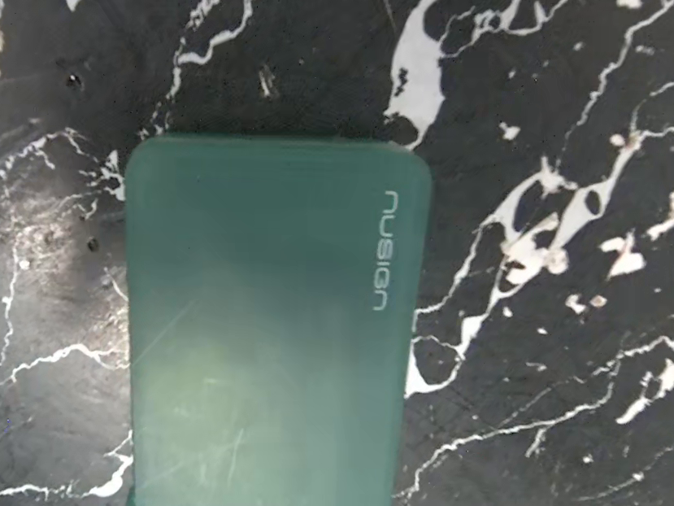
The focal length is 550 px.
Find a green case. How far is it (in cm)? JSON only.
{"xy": [277, 231], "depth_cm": 12.0}
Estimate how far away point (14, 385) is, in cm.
15.2
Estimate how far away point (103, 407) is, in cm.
15.7
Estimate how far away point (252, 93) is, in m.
0.137
